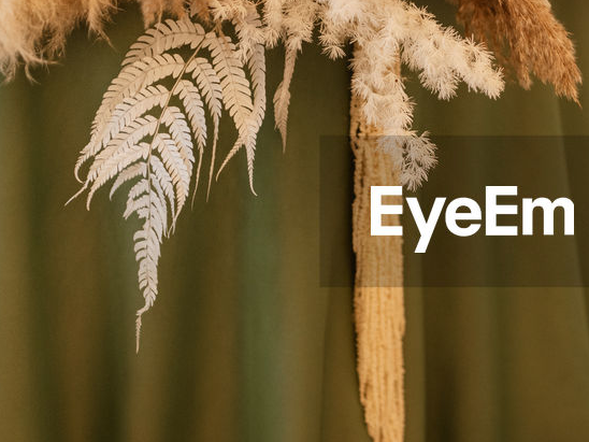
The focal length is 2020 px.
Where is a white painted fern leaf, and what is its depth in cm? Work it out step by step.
Location: (171, 126)
Edges: (135, 343), (243, 4)
Span in pixels = √((243 - 135)² + (343 - 4)²) = 356 px
Real span ≈ 26.7 cm
Depth = focal length · real span / span in pixels = 2020 · 26.7 / 356 = 151.5 cm
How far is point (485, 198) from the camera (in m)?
1.773
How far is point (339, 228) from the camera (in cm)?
164.4
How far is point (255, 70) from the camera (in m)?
1.532
